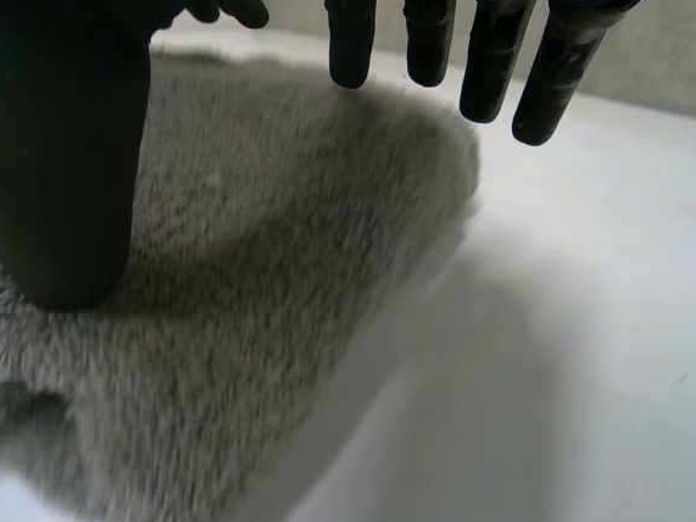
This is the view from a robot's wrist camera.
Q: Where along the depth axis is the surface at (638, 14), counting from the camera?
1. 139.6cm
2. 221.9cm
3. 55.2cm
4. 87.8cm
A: 3
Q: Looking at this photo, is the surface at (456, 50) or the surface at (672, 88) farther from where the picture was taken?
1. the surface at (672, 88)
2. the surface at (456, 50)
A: 2
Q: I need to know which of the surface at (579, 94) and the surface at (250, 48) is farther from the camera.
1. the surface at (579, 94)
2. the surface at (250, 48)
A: 2
